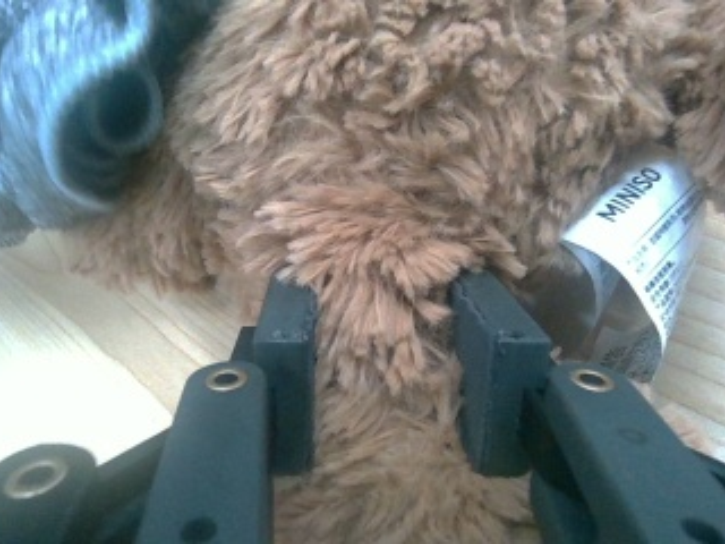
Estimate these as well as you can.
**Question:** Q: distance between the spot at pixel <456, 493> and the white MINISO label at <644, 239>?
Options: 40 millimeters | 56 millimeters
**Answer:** 56 millimeters

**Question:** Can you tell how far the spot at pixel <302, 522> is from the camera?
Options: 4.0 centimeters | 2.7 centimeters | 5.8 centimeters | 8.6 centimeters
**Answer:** 8.6 centimeters

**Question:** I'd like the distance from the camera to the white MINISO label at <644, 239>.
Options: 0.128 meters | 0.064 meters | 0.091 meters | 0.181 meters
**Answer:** 0.091 meters

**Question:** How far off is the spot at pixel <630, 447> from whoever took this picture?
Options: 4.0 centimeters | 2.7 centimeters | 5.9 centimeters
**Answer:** 5.9 centimeters

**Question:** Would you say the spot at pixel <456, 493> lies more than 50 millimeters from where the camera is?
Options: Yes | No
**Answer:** Yes

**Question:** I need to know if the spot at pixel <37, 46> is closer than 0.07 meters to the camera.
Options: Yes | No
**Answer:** No

